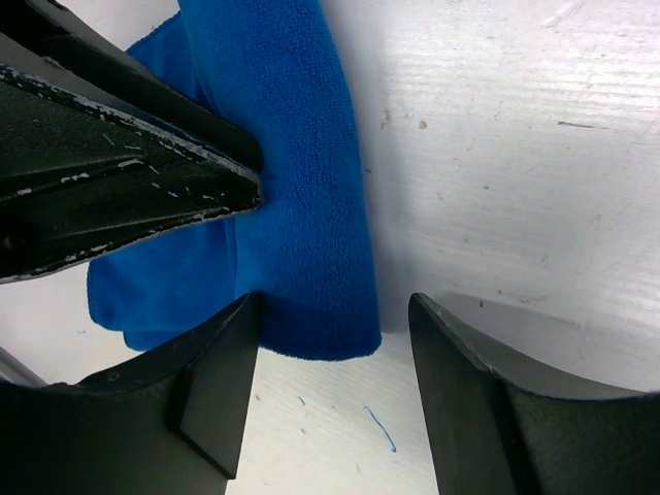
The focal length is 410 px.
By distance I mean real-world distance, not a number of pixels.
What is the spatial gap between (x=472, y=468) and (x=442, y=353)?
0.028 m

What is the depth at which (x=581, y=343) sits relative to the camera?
5.30 inches

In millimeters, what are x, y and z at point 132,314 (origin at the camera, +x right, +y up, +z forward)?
(-115, -34, 225)

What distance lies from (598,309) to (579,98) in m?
0.066

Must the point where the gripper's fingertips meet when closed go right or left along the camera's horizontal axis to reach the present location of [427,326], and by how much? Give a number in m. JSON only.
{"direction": "right", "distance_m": 0.028}

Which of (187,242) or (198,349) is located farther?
(187,242)

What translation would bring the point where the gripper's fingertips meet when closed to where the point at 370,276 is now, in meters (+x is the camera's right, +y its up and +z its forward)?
(0.013, 0.010, -0.003)

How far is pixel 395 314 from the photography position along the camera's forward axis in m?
0.169

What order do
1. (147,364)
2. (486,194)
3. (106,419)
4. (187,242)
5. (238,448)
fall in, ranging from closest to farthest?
(106,419), (147,364), (238,448), (486,194), (187,242)

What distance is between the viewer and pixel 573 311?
5.26 inches

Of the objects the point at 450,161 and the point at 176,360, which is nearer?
the point at 176,360

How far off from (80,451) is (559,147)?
0.139 m

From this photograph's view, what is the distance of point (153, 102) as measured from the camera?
0.428 feet

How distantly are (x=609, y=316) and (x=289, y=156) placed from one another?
117 millimetres

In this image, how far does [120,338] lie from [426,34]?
0.910 feet

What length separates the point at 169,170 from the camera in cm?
11.8

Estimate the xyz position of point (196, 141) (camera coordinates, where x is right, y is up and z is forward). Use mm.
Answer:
(-42, 33, 119)

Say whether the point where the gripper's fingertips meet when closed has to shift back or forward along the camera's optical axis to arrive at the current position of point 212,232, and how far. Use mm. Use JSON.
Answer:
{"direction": "forward", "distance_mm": 33}

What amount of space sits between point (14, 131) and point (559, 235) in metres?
0.158

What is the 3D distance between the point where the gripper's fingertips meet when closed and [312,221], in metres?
0.032

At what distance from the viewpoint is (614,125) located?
117mm

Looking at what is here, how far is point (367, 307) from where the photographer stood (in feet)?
0.474

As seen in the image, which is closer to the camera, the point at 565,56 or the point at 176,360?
the point at 176,360

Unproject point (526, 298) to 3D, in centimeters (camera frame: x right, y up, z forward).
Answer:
(6.6, -1.6, 14.1)

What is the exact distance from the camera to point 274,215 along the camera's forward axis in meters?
0.142

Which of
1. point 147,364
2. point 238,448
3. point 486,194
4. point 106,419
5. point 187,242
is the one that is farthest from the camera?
point 187,242

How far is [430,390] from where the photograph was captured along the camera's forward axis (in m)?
0.115
